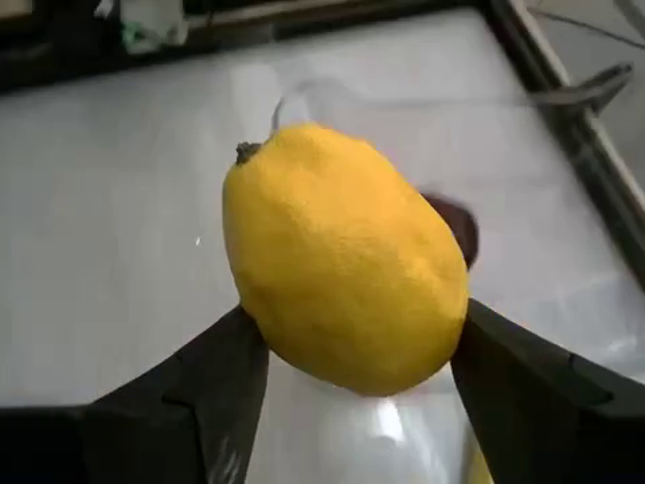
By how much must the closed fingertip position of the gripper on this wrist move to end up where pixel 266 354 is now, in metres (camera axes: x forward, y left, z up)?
(-0.009, 0.021, -0.006)

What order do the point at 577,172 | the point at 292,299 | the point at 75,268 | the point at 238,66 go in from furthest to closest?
the point at 238,66
the point at 577,172
the point at 75,268
the point at 292,299

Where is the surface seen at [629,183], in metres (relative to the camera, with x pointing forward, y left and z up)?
(0.347, -0.242, 0.046)

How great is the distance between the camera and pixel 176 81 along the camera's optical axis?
40.5 cm

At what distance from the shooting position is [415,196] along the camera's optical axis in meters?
0.094

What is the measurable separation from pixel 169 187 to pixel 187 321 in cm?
11.4

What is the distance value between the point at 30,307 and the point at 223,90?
238 mm

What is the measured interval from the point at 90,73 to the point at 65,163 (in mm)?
100

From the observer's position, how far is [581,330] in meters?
0.306

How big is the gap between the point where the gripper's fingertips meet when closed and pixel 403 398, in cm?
19.7

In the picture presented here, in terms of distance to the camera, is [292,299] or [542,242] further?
[542,242]

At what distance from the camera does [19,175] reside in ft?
1.138

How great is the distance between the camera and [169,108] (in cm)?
38.8

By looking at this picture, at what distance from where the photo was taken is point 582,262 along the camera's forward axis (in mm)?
327

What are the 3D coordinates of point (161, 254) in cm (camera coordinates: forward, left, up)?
(32.3, 11.9, -1.0)

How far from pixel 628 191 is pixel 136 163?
0.394 meters

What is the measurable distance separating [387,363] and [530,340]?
0.088 ft

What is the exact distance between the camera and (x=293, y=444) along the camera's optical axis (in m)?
0.268

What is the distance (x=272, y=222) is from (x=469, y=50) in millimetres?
422

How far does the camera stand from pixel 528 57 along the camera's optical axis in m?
0.418

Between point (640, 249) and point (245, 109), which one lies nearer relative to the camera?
point (640, 249)

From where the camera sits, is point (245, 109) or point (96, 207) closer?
point (96, 207)

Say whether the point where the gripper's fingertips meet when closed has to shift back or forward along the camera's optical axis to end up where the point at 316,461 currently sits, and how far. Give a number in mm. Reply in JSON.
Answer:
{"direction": "forward", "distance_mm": 155}

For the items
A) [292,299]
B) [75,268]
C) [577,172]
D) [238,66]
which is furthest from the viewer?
[238,66]

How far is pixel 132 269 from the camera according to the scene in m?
0.316

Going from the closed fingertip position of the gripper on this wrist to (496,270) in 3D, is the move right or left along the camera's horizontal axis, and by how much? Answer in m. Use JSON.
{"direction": "right", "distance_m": 0.118}

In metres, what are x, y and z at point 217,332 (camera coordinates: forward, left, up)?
(0.085, 0.021, -0.018)
